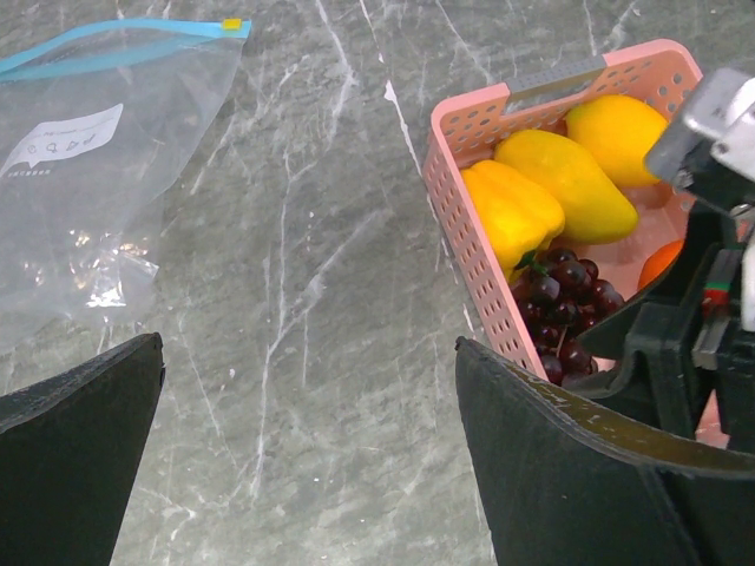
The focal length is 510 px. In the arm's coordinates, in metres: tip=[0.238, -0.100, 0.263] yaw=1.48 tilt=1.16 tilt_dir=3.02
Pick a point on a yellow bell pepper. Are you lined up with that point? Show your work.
Yellow bell pepper: pixel (514, 229)
Spot straight below the gripper: (300, 398)
Error right in the picture ≈ 0.146 m
Error up in the picture ≈ 0.112 m
Picture right, in the arm's axes = (cos(yaw), sin(yaw)) = (cos(1.48), sin(1.48)) = (0.091, 0.996)
Picture up, in the arm's axes = (-sin(yaw), cos(yaw)) = (-0.996, 0.091)
Move = error right × picture right + error up × picture up = 0.146 × (0.091, 0.996) + 0.112 × (-0.996, 0.091) = (-0.098, 0.156) m
New position = tip + move = (0.238, -0.100) + (-0.098, 0.156) = (0.140, 0.056) m
Distance to move = √((-0.098)² + 0.156²) = 0.184 m
Lined up (within 0.02 m)? 0.184 ≥ 0.02, so no
